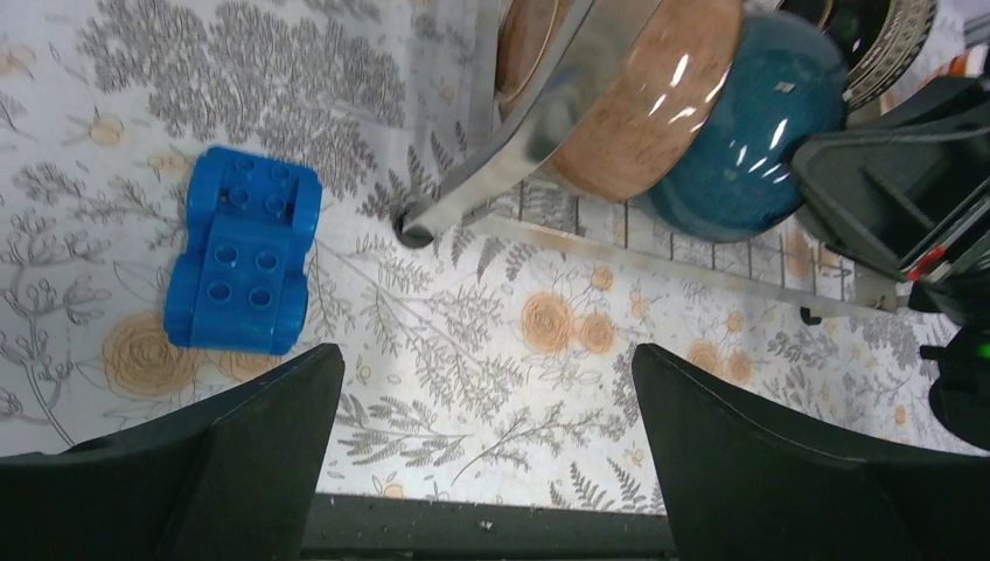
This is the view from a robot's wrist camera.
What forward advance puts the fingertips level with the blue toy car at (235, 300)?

About 50 millimeters.

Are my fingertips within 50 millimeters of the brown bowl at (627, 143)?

No.

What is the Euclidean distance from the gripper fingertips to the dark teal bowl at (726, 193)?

About 158 millimeters.

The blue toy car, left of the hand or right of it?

Left.

